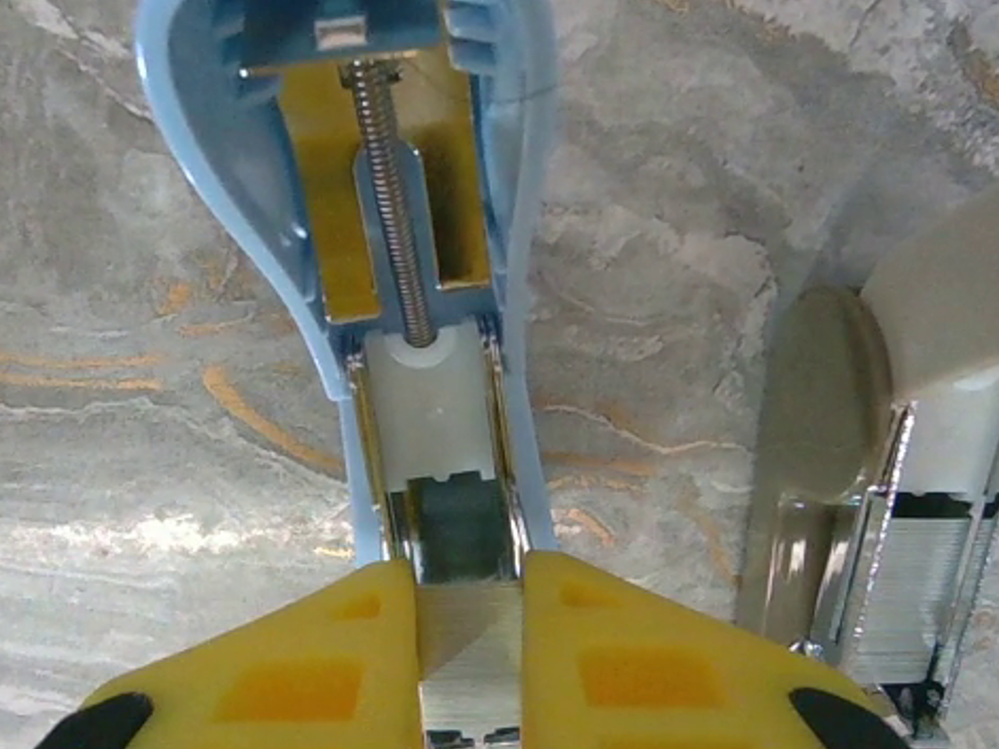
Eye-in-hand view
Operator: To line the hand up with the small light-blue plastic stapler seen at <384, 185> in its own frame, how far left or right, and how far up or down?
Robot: 0.8 centimeters to the left / 4.7 centimeters up
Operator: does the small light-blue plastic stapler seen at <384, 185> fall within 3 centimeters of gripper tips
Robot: no
